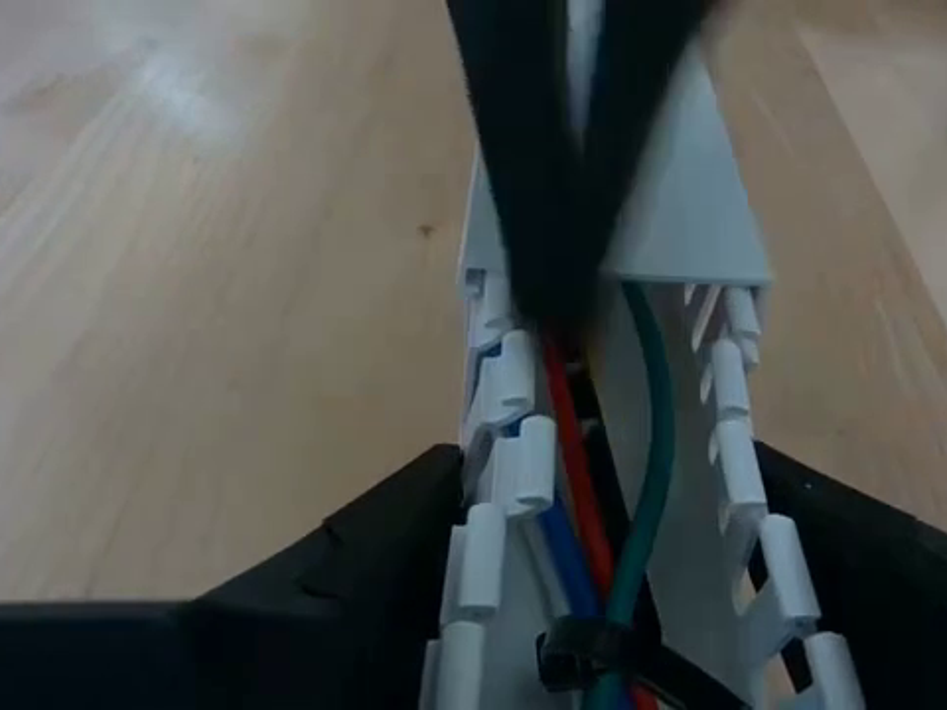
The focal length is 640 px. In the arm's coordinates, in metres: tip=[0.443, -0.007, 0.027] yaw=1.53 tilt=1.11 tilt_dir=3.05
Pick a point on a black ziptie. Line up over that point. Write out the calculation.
Black ziptie: pixel (582, 651)
Going straight down, the gripper lands at: (605, 472)
Offset right in the image ~ -0.006 m
Offset up in the image ~ -0.030 m
Image right, in the arm's axes = (cos(yaw), sin(yaw)) = (cos(1.53), sin(1.53)) = (0.041, 0.999)
Image up, in the arm's axes = (-sin(yaw), cos(yaw)) = (-0.999, 0.041)
Move = offset right * image right + offset up * image up = -0.006 * (0.041, 0.999) + (-0.030) * (-0.999, 0.041) = (0.030, -0.007) m
Target = tip + move = (0.443, -0.007) + (0.030, -0.007) = (0.473, -0.014) m
Distance to move = sqrt(0.030**2 + (-0.007)**2) = 0.031 m
Lined up to begin with (within 0.02 m)? 0.031 >= 0.02, so no
